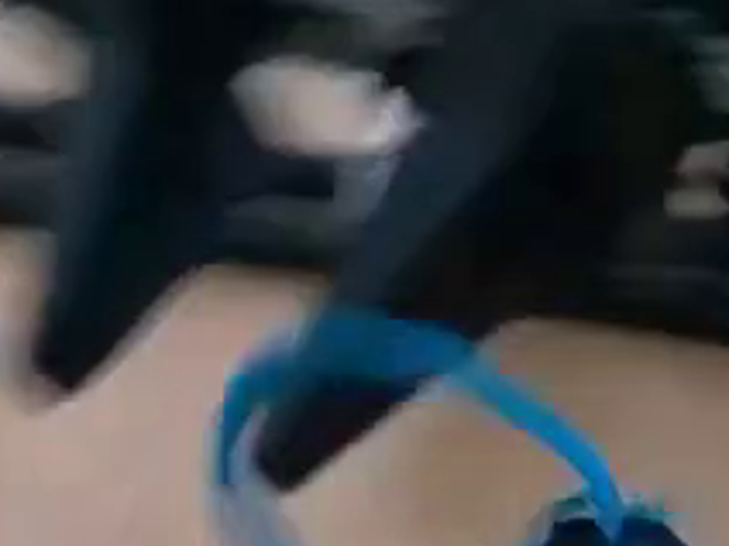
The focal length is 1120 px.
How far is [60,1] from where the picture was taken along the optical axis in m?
0.191

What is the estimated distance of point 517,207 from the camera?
156mm

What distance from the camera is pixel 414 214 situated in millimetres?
149

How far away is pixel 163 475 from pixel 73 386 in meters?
0.198

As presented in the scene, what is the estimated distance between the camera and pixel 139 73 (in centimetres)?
17.9

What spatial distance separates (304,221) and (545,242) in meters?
0.298

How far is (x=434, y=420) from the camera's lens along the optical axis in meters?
0.397

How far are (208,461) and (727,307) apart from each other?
21.8 cm

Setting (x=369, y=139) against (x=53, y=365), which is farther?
(x=369, y=139)

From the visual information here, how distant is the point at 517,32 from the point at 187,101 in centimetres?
6.3

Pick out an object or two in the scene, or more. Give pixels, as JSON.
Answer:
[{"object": "blue rubber band", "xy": [379, 424]}]

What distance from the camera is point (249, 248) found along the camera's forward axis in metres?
0.460

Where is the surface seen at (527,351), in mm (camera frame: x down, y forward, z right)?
(31, 432, 64)

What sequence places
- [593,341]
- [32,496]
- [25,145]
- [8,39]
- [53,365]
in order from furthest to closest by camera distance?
1. [8,39]
2. [25,145]
3. [593,341]
4. [32,496]
5. [53,365]

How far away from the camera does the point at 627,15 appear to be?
0.143 metres

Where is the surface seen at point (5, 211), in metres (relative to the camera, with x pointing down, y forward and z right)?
(-0.023, 0.465, -0.139)

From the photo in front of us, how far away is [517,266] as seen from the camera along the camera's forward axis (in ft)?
0.532
